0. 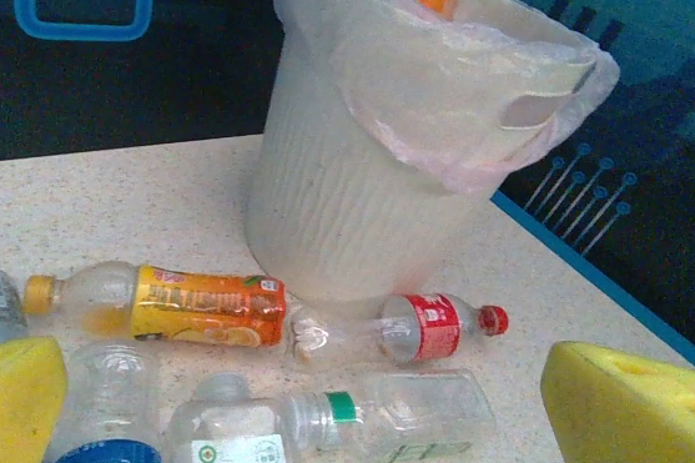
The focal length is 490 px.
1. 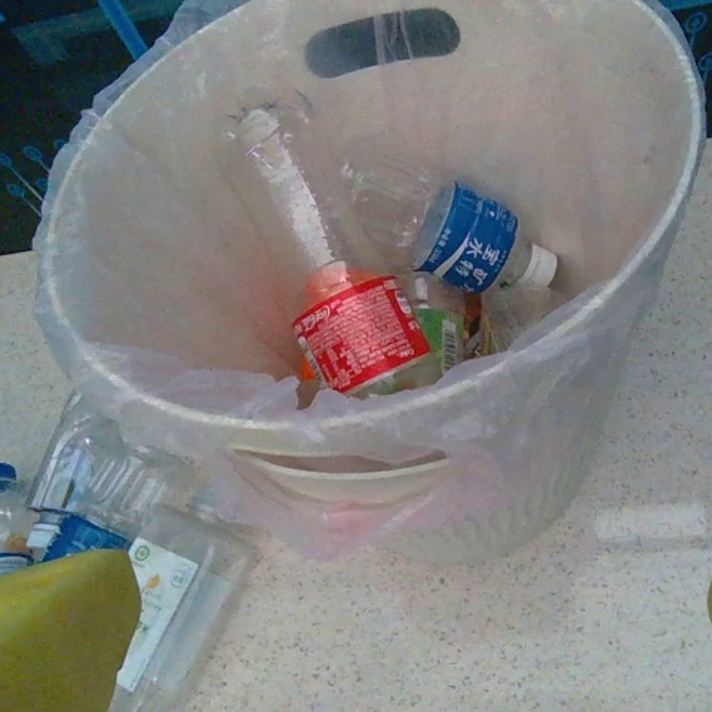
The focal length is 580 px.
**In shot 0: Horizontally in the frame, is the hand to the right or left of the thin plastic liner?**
left

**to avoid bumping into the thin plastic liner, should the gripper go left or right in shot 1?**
right

